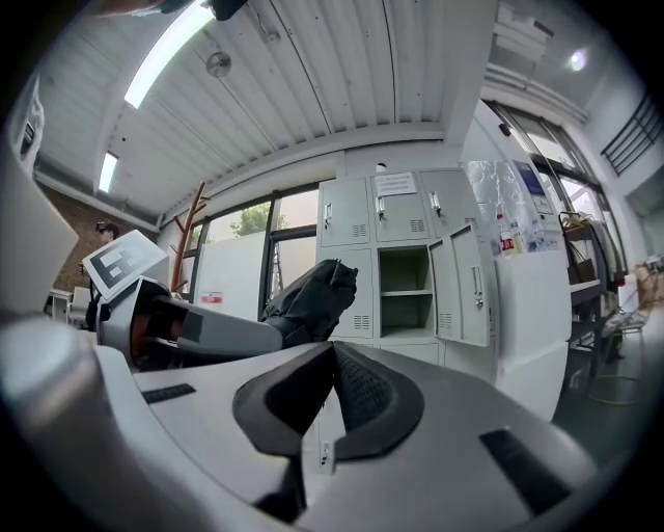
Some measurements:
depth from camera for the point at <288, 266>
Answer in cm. About 181.9 cm from the camera.
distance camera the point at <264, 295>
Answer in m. It's about 1.673 m away.
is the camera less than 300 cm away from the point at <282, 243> yep
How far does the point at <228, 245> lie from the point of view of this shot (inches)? The camera is 85.4 in from the point at <228, 245>.
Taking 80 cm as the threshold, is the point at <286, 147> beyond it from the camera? yep
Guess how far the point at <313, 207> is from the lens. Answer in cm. Approximately 190.1 cm.
